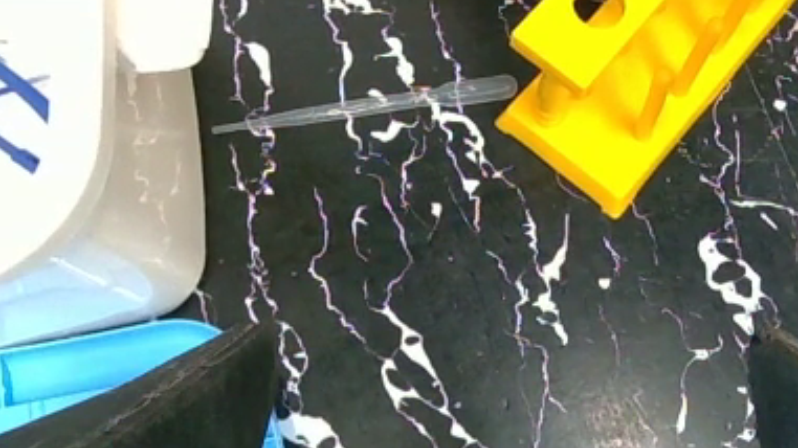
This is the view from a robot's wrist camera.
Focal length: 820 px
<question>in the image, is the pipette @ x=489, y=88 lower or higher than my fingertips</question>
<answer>The pipette @ x=489, y=88 is higher in the image.</answer>
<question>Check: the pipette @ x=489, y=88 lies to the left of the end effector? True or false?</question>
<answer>true</answer>
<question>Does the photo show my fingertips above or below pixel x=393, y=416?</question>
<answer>The fingertips appear above pixel x=393, y=416 in the photo.</answer>
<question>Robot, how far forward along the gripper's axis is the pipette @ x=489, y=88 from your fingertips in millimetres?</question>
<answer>250 millimeters along the approach axis.</answer>
